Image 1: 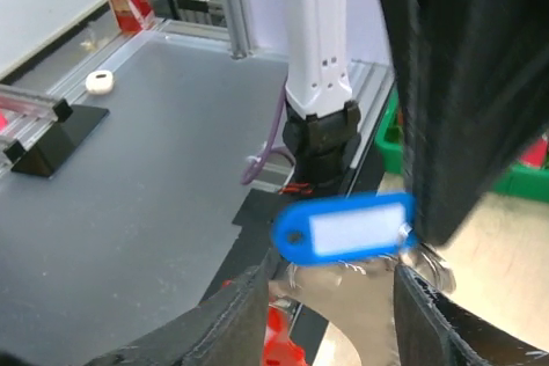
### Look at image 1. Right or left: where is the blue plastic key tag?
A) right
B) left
A)

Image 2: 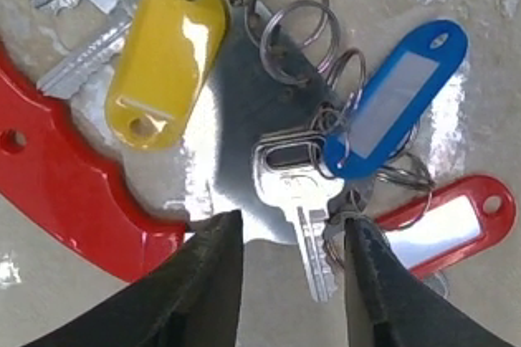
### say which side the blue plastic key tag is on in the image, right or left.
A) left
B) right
B)

